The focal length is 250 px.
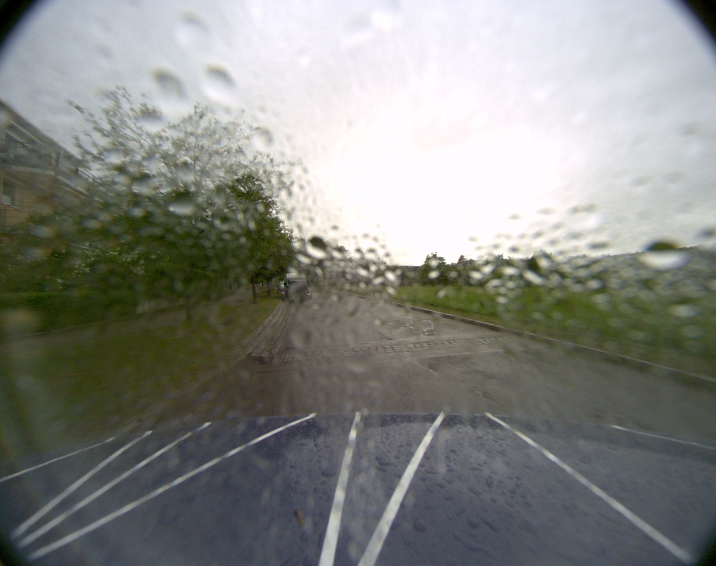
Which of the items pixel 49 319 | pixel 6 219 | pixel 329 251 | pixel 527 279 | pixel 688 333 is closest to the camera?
pixel 688 333

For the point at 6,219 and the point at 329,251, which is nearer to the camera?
the point at 6,219

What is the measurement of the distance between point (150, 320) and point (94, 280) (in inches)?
94.2

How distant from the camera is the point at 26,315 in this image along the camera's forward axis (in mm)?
6689

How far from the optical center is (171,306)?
14028 millimetres

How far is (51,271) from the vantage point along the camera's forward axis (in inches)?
380

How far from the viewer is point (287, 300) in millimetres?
21284

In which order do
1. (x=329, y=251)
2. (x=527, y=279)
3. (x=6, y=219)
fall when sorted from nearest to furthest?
(x=6, y=219) → (x=329, y=251) → (x=527, y=279)

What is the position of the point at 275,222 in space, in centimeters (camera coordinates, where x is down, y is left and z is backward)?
(-172, 228, -682)

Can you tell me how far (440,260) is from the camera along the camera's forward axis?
149 ft

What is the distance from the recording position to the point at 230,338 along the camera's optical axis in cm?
669

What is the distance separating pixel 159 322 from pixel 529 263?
176 feet

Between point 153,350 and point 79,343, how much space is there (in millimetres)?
3297

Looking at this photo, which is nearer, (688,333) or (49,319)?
(688,333)

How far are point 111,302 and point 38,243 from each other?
3.02 m

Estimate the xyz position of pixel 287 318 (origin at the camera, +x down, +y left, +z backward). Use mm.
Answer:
(1501, 3301, -11633)

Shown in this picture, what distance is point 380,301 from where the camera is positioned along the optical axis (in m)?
17.7

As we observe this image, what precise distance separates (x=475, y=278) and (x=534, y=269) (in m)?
10.00

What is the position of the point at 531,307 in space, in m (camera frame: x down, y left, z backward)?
(0.86, -6.94, -10.17)

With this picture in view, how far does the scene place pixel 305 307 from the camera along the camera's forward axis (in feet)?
51.7

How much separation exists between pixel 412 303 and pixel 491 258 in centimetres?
4121

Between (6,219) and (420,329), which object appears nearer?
(420,329)

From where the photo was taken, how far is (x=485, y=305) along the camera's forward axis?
34.9 feet
